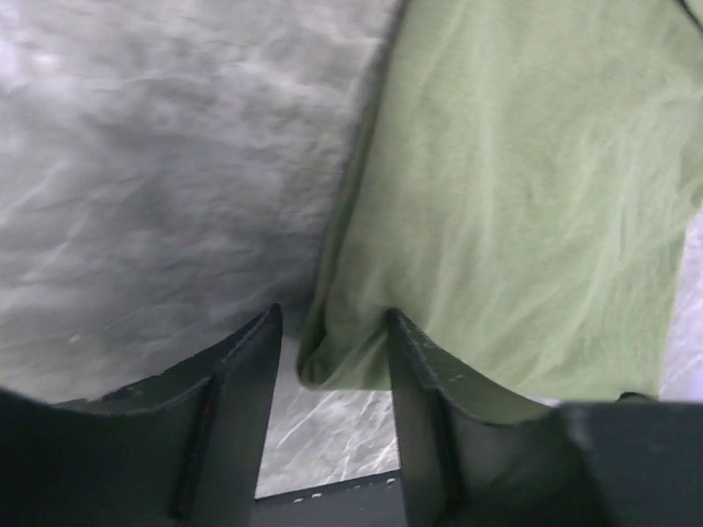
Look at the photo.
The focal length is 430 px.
the cloth seen at [521, 200] forward distance from tips along the gripper's axis:
6 cm
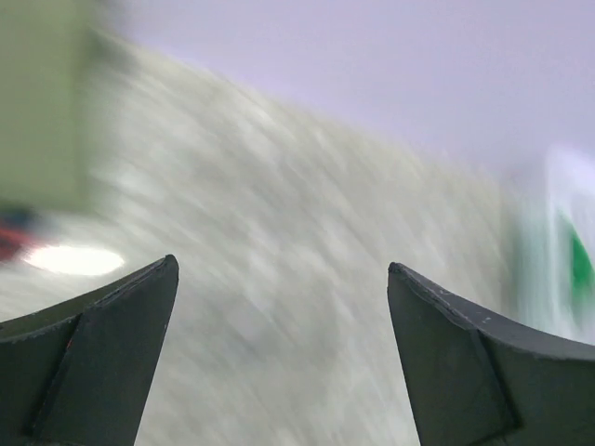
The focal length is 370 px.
the green cloth seen at [44, 32] forward distance from tips along the gripper's axis:
24 cm
